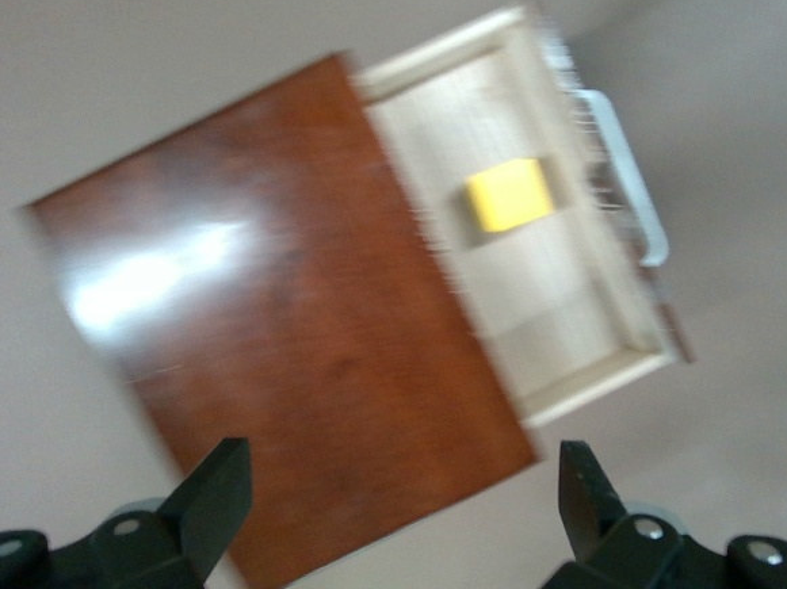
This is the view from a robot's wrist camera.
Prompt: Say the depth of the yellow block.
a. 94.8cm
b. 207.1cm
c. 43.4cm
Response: c

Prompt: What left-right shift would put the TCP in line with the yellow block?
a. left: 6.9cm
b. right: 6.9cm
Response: b

